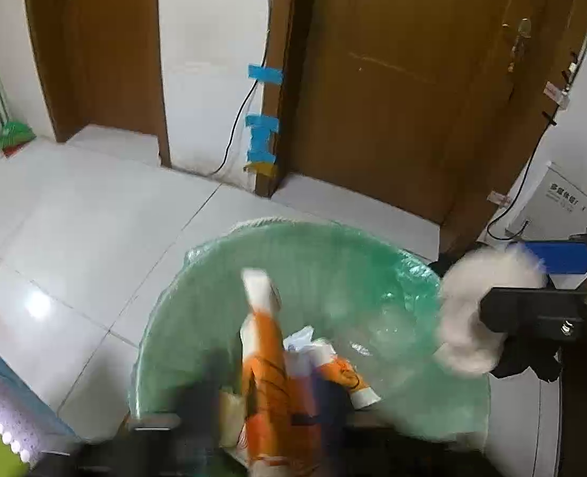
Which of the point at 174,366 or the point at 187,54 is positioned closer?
the point at 174,366

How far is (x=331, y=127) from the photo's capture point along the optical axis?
4.423 feet

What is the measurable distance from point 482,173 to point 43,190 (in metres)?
2.033

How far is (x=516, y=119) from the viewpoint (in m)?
0.896

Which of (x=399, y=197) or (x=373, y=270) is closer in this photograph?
(x=373, y=270)

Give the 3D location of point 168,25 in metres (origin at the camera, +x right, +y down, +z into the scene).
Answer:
(-0.443, -0.833, 0.982)

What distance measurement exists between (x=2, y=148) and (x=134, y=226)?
147.5cm

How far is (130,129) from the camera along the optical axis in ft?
5.576

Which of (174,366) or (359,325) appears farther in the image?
(359,325)

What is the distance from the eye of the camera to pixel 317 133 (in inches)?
54.72

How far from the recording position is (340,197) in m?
1.503

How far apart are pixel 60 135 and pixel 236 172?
1.247 meters

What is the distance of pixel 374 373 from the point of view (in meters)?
0.294

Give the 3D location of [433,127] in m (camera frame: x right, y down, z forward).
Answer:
(0.572, -0.465, 1.194)

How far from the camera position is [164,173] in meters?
1.464

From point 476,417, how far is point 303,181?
141.4 cm

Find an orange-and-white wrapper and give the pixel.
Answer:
(264, 371)

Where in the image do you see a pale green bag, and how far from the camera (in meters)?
(368, 270), 0.287 meters

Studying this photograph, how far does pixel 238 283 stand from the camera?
264mm
